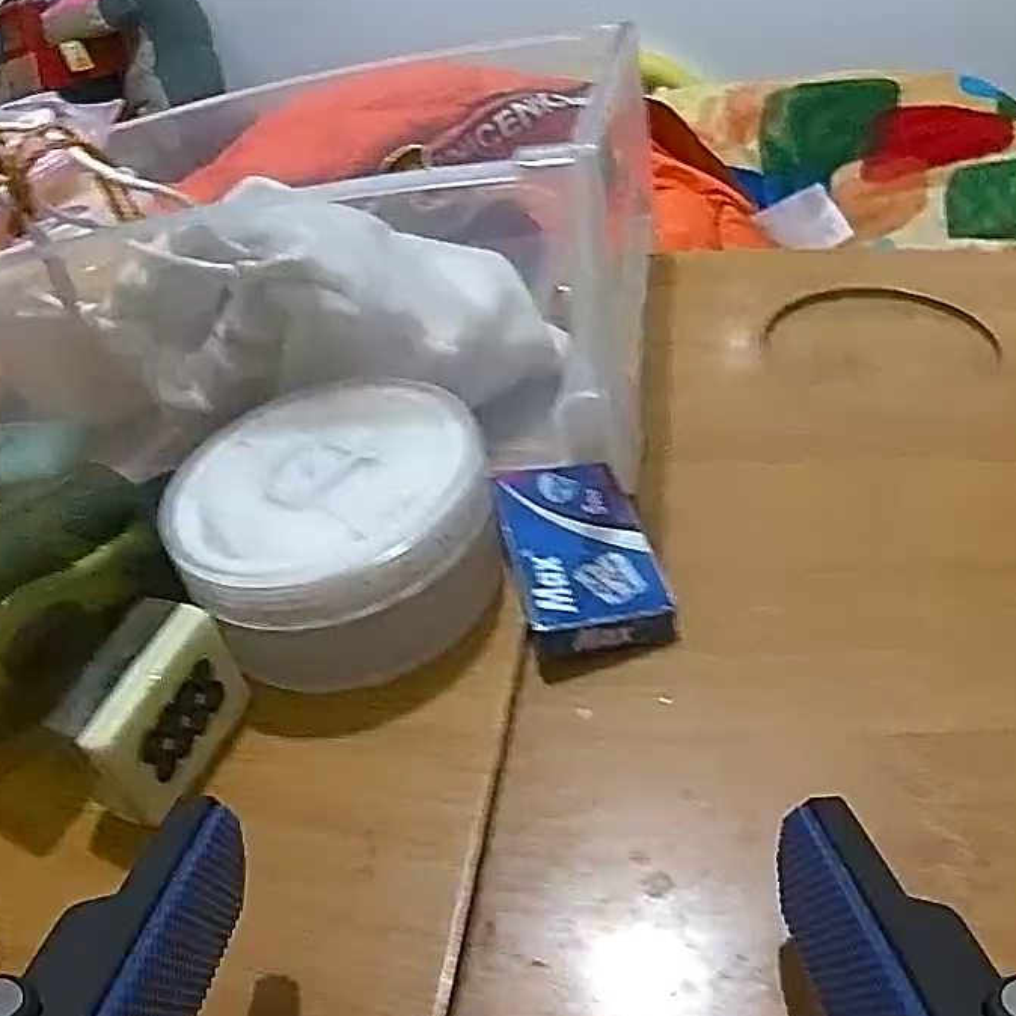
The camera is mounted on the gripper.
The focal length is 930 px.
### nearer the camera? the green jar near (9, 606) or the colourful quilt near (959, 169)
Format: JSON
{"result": "green jar"}

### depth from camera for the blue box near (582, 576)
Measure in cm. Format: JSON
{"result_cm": 17.6}

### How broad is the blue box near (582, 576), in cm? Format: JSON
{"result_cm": 2.8}

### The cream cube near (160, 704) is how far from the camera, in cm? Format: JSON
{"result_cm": 15.0}

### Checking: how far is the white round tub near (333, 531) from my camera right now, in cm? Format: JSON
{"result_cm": 16.2}

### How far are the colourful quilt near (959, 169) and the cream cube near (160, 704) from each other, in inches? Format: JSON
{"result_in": 29.8}

